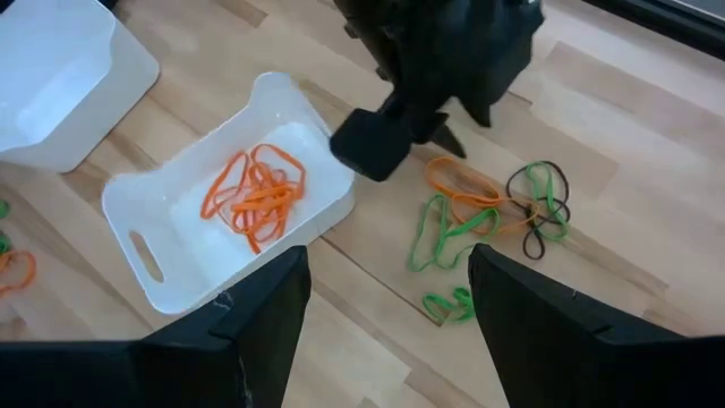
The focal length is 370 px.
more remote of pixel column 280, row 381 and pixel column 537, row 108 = pixel column 537, row 108
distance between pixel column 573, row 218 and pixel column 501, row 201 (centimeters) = 6.5
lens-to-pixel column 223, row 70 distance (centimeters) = 43.6
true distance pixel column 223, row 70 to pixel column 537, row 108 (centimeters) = 35.0
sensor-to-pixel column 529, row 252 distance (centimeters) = 33.5
